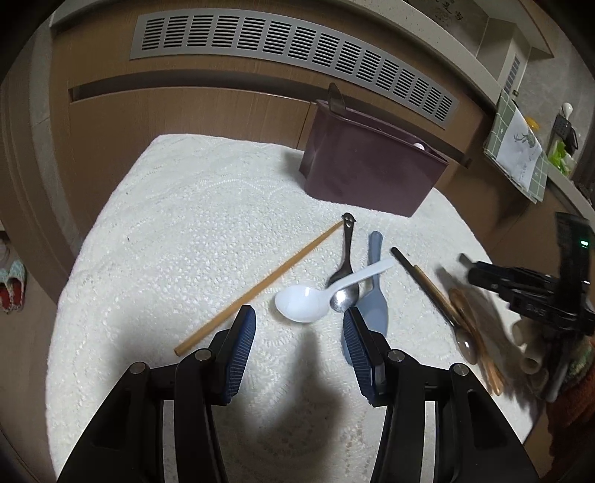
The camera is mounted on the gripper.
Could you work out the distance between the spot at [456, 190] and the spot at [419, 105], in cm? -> It's about 28.8 centimeters.
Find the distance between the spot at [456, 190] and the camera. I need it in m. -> Approximately 0.498 meters.
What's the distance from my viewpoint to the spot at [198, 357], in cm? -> Around 7.2 centimeters.
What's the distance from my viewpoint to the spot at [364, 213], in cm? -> Estimated at 28.4 centimeters.
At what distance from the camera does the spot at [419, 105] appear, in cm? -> The camera is 32.2 centimeters from the spot at [419, 105].
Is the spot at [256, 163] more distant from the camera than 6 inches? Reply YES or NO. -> YES
